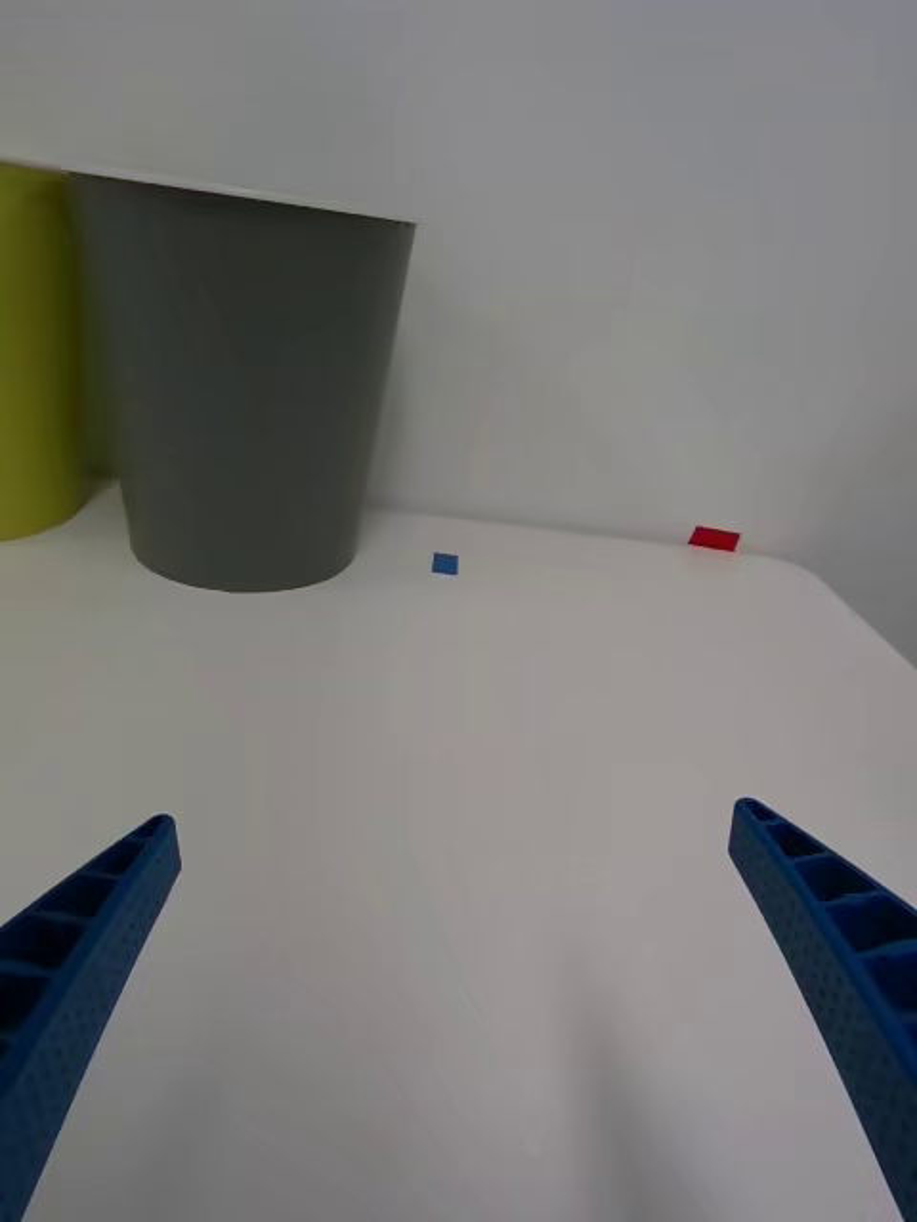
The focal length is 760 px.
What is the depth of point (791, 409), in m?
0.631
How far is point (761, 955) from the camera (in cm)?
27.8
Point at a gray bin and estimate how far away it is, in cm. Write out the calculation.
Position in the image: (247, 384)
Endpoints: (189, 582), (245, 199)
Size in the image = sqrt((245 - 189)^2 + (582 - 199)^2) = 387 px
True size: about 22.6 cm
Depth = focal length * true size / size in the image = 760 * 22.6 / 387 = 44.4 cm
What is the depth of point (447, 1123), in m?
0.210
